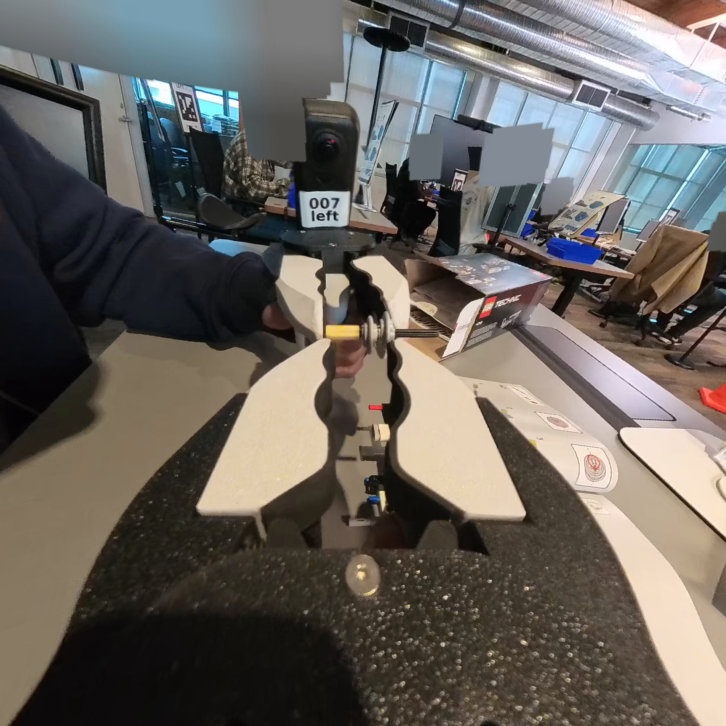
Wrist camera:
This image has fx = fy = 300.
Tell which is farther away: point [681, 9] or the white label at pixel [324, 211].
Point [681, 9]
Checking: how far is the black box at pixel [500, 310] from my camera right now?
0.46 metres
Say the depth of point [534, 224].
2.64 metres
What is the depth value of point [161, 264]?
0.32 metres
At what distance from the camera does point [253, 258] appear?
0.33 metres
